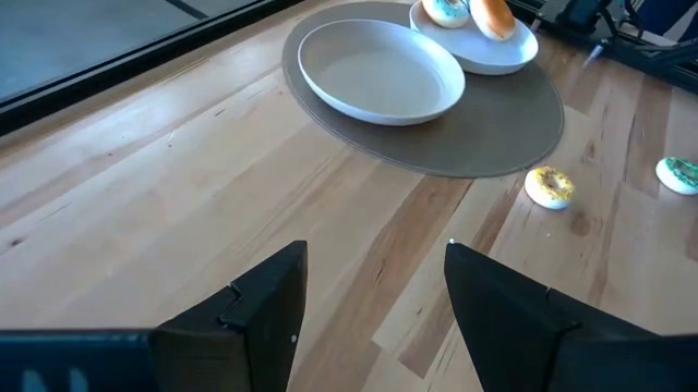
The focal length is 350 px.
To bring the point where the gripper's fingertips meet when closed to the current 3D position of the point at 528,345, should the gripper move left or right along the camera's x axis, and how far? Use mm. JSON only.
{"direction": "right", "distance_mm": 24}

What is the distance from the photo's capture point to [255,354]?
0.202 feet

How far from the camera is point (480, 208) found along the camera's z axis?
347 millimetres

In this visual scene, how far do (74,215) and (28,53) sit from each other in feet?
6.428

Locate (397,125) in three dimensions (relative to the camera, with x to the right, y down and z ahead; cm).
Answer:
(5.2, -8.4, 40.3)

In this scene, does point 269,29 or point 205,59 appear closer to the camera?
point 205,59

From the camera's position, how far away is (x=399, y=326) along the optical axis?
0.267 metres

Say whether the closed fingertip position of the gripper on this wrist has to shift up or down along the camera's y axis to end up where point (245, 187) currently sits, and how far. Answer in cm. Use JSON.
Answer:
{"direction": "up", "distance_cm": 2.9}

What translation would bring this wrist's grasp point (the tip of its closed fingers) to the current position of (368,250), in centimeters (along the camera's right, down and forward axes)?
(0.4, 2.5, 19.2)

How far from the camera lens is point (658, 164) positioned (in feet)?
1.374

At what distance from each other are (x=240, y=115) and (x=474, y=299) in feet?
1.134

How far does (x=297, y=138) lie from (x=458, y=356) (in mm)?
250

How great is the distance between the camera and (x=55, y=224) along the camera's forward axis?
0.276 m

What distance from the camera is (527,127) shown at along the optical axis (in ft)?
1.434

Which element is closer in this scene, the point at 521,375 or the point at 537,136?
the point at 521,375

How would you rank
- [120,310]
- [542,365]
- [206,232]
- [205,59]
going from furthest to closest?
[205,59] > [206,232] > [120,310] > [542,365]

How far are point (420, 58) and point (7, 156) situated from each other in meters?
0.451

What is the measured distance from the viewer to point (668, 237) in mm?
360

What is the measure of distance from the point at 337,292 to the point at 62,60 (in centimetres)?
203.0

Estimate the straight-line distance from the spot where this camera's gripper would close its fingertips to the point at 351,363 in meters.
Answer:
0.168

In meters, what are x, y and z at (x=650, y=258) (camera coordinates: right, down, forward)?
(0.291, 0.058, 0.340)

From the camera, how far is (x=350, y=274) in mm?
287

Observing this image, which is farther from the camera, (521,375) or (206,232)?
(206,232)

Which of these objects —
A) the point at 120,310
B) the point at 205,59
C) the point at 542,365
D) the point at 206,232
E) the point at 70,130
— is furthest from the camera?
the point at 205,59

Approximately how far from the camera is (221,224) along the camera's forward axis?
0.297 metres

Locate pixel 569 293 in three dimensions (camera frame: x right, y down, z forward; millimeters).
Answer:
(189, 82, 304)

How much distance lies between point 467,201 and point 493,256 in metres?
0.061
